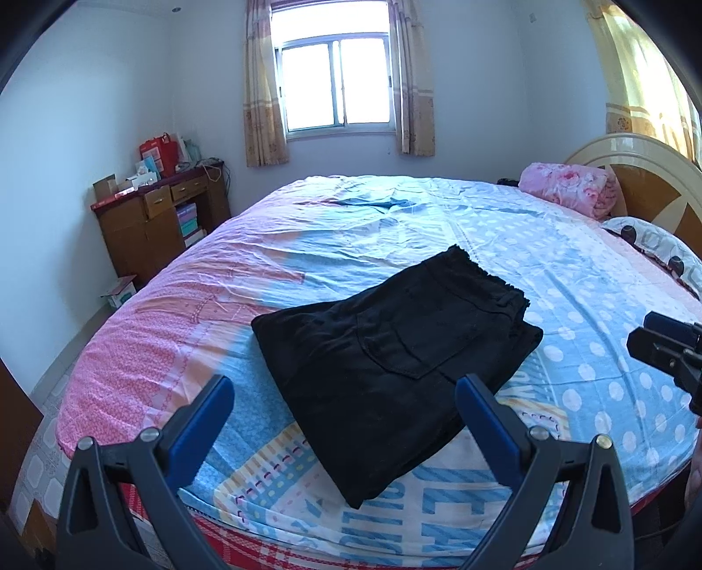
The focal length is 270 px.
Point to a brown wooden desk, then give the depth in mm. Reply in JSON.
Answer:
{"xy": [157, 224], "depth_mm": 1372}

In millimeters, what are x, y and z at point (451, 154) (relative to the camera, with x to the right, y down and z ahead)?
(927, -1246, 1923)

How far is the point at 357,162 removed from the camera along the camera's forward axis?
2.073m

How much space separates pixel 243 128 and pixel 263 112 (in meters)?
0.269

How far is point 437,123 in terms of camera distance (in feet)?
5.899

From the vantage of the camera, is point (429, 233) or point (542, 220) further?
point (542, 220)

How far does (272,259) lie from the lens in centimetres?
47.8

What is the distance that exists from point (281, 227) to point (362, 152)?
1.817 metres

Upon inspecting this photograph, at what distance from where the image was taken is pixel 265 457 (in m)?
0.205

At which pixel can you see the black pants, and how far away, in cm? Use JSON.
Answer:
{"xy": [391, 364], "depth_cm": 24.1}

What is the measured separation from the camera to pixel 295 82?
1.785 meters

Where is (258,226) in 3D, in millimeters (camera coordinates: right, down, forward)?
(-200, -175, 598)

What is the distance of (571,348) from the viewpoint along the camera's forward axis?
258 mm

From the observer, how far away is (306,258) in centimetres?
48.7

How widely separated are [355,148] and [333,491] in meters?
2.326

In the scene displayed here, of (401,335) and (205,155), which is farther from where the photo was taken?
(205,155)

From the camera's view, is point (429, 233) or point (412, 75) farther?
point (412, 75)

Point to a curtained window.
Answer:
(336, 83)

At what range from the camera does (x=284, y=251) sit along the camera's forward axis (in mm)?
503

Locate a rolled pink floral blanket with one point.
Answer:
[571, 187]

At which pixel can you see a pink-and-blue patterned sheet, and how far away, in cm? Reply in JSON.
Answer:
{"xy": [548, 272], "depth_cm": 41.7}

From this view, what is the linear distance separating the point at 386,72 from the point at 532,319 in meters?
2.389
